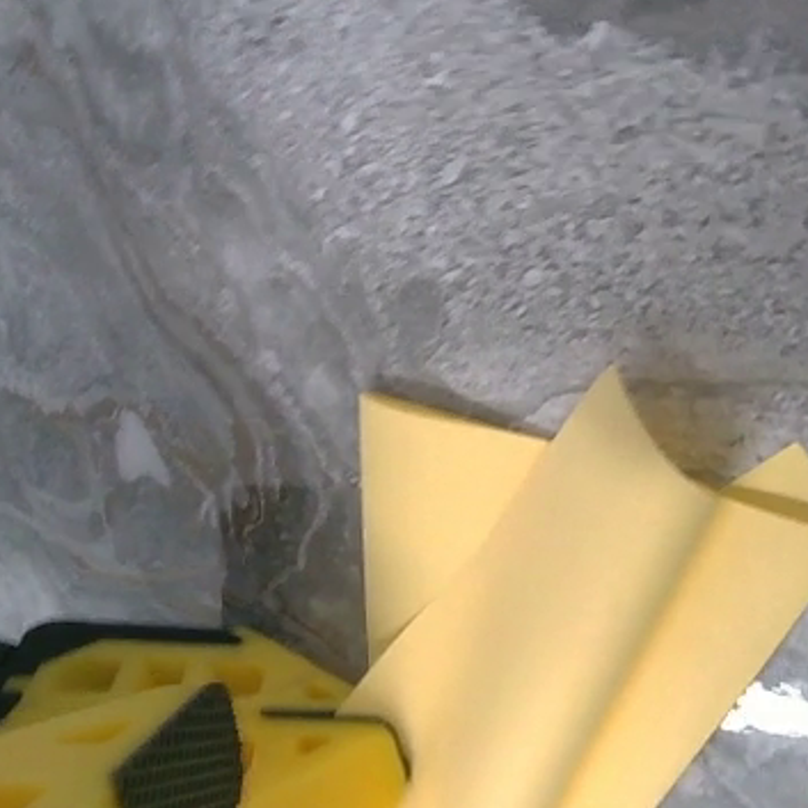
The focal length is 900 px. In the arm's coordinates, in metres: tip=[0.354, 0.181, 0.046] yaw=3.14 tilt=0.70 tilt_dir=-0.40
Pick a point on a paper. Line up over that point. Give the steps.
Paper: at (580, 605)
Going straight down, the gripper lands at: (690, 608)
Error right in the image ≈ -0.015 m
Error up in the image ≈ -0.003 m
Image right, in the arm's axes = (cos(yaw), sin(yaw)) = (cos(3.14), sin(3.14)) = (-1.000, 0.002)
Image up, in the arm's axes = (-sin(yaw), cos(yaw)) = (-0.002, -1.000)
Move = error right × image right + error up × image up = -0.015 × (-1.000, 0.002) + (-0.003) × (-0.002, -1.000) = (0.015, 0.003) m
Goal = tip + move = (0.354, 0.181) + (0.015, 0.003) = (0.369, 0.184) m
Distance to move = √(0.015² + 0.003²) = 0.015 m
Lined up before the move (within 0.02 m)? 0.015 < 0.02, so yes
